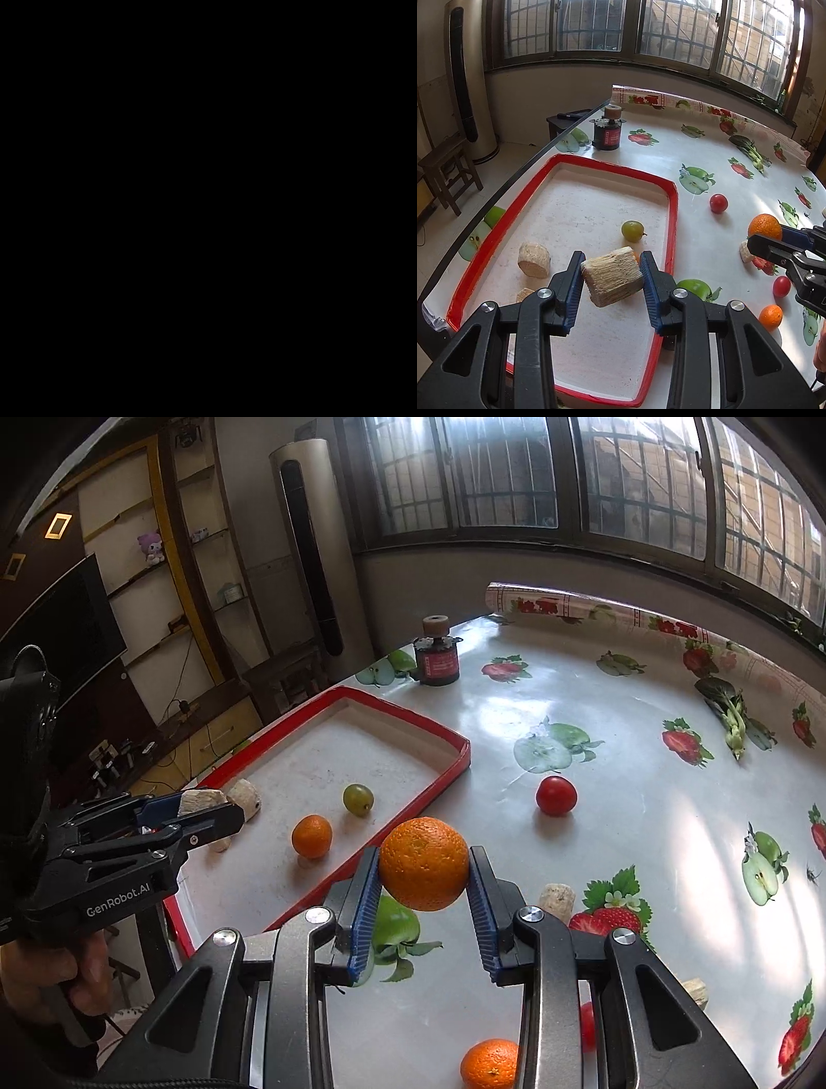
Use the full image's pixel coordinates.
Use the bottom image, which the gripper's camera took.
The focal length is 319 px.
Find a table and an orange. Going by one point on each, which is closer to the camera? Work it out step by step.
Table: at (593, 706), depth ~ 34.7 cm
Orange: at (423, 862), depth ~ 10.5 cm
Compare the depths: 10.5 < 34.7
Closer to the camera: orange
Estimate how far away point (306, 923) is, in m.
0.07
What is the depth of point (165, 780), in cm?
133.7
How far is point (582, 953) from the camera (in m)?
0.06
